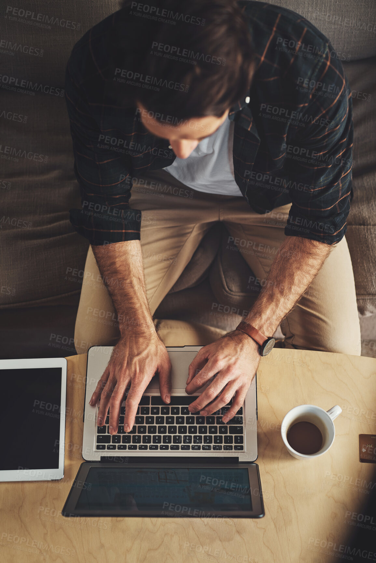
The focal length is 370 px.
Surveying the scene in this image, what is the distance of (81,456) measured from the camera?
80 centimetres

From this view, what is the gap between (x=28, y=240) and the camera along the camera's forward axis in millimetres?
1284

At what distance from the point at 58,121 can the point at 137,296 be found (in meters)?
0.78

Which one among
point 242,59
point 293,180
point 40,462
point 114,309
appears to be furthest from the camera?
point 114,309

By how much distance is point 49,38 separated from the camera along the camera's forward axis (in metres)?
1.21

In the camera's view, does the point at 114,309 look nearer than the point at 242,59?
No

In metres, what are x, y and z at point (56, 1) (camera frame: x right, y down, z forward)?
(-0.41, -0.88, 1.17)

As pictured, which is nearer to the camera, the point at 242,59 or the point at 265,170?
the point at 242,59

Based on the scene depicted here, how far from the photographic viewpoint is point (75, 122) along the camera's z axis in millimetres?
867

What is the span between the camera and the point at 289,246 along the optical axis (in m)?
1.00

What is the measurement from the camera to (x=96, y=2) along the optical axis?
117 centimetres

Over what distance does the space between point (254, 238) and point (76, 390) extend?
2.40 ft

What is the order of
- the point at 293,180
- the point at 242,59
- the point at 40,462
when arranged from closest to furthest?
the point at 242,59
the point at 40,462
the point at 293,180

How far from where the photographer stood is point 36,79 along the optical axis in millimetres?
1312

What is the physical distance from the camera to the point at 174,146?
2.39 ft

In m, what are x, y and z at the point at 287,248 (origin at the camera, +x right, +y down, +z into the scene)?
(0.27, -0.09, 1.01)

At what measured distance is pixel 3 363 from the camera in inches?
33.2

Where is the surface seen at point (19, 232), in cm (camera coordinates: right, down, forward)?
(-58, -17, 128)

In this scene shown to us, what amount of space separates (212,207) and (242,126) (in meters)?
0.41

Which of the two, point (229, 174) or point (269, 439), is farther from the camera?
point (229, 174)

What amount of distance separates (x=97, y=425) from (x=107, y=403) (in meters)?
0.05

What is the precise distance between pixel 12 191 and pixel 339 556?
4.58 ft

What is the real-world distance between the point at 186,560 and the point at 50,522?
279mm
